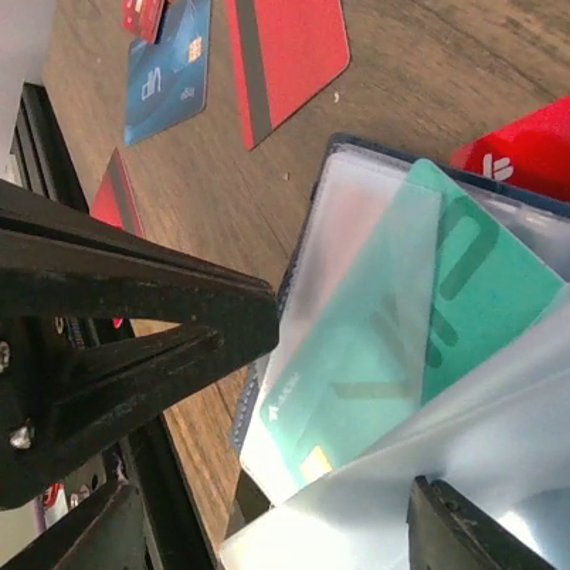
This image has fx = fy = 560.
**Question:** In the camera's image, would moving the red card @ <287, 21> straight to the left head it toward the teal VIP card @ <441, 288>?
**Answer:** No

**Question:** Would pushing the red card @ <287, 21> to the left, as seen from the camera, move it toward the teal VIP card @ <441, 288>?
**Answer:** No

**Question:** If an ultrasonic sensor beside the lens pinged both, which echo would return last: the teal VIP card @ <441, 288> or the red card @ <287, 21>?
**Answer:** The red card

**Question:** Turn the image a quarter turn counterclockwise. Which of the red card @ <287, 21> or the teal VIP card @ <441, 288> would then be further left?
**Answer:** The red card

